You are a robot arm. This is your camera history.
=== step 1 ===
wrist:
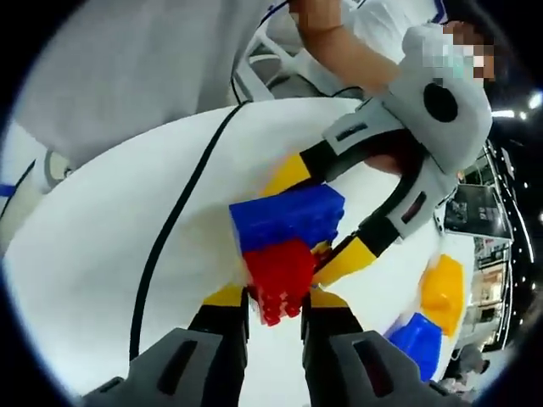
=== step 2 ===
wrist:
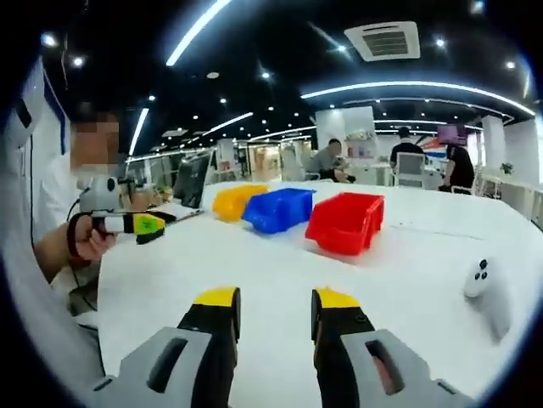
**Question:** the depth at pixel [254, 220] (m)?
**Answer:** About 0.431 metres.

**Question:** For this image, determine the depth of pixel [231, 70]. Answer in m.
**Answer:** About 2.422 metres.

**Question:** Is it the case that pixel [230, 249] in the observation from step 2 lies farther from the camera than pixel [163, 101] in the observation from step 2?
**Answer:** Nope.

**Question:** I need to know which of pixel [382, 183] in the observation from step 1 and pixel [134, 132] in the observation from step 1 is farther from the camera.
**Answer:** Pixel [382, 183] in the observation from step 1.

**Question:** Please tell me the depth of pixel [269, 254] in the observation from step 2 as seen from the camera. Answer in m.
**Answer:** About 0.326 metres.

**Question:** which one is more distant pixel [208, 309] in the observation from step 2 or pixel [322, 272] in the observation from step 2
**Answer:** Pixel [322, 272] in the observation from step 2.

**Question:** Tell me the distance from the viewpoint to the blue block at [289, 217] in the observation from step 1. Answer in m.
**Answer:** About 0.088 metres.

